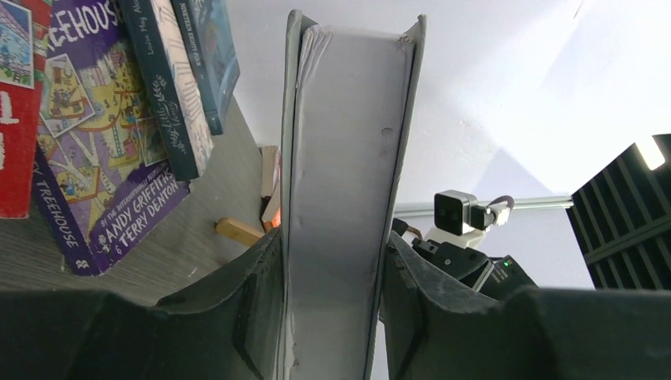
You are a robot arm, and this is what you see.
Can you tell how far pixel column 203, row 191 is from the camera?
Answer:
448 millimeters
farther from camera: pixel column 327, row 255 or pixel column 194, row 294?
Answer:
pixel column 327, row 255
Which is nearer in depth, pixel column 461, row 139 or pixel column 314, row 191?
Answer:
pixel column 314, row 191
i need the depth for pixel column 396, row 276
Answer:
89 millimeters
